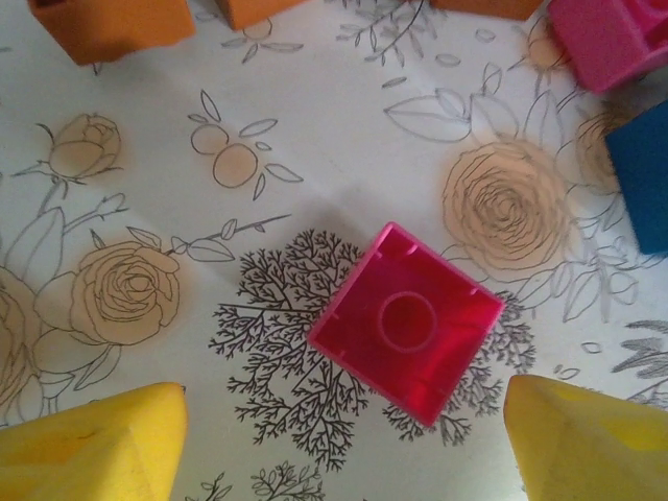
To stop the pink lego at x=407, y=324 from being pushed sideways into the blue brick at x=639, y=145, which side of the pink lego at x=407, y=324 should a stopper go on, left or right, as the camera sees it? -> right
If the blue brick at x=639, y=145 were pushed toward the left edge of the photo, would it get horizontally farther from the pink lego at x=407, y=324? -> no
